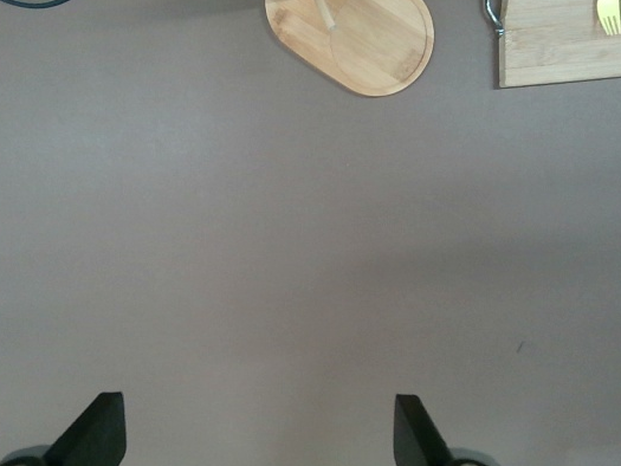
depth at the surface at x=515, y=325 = 65.9 centimeters
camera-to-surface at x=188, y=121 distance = 59.0 centimeters
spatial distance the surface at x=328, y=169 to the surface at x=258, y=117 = 11.3 centimeters
